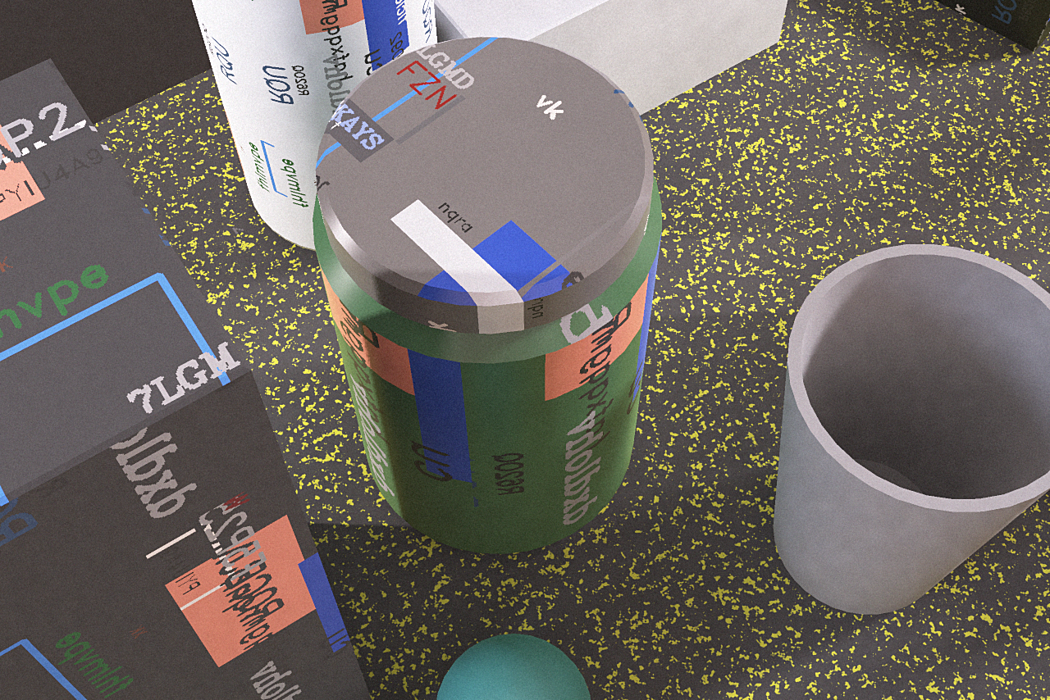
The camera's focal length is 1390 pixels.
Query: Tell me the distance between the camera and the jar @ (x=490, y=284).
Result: about 282 millimeters
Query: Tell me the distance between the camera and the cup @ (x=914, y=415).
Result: about 382 millimeters
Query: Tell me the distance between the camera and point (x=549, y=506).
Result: about 367 millimeters
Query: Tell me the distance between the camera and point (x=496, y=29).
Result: about 408 millimeters
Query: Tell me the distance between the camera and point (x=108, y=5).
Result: about 901 millimeters
